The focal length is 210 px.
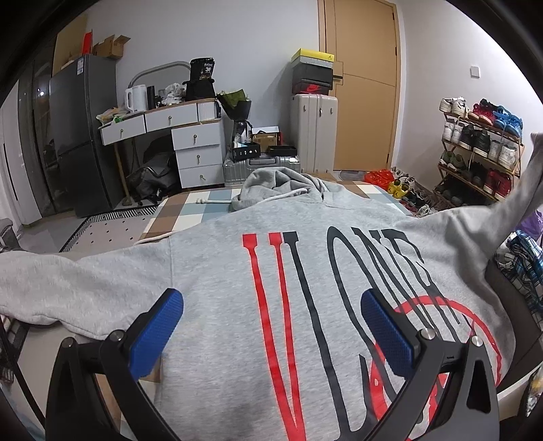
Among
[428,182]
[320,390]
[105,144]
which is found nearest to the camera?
[320,390]

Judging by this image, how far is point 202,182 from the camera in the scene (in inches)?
54.84

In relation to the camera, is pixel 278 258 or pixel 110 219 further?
pixel 110 219

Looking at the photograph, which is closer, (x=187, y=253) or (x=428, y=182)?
(x=187, y=253)

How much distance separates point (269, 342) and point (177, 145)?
1.356m

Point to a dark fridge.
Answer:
[78,136]

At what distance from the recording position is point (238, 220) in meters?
0.356

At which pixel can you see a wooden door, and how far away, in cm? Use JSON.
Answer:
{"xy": [363, 85], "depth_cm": 147.6}

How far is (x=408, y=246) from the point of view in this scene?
1.121 ft

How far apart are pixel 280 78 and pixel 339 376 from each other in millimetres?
1891

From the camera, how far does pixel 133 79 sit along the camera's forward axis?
113.5cm

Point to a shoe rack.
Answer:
[482,149]

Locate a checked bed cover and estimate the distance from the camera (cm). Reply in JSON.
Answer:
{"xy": [204, 208], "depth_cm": 46.2}

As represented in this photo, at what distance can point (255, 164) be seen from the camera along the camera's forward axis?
1.178 m

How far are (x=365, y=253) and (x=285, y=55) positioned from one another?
1.788 meters

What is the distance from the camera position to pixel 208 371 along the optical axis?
0.557 feet

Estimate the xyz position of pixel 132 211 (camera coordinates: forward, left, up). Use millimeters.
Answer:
(1378, 1083, 165)

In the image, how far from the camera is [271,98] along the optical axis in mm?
1499

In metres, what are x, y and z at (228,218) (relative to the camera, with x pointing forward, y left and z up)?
(0.355, 0.072, 0.024)

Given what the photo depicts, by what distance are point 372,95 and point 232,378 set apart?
2.270 m

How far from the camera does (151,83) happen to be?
1.204 metres

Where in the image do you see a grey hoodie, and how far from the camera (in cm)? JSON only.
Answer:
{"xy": [238, 265], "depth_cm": 29.7}
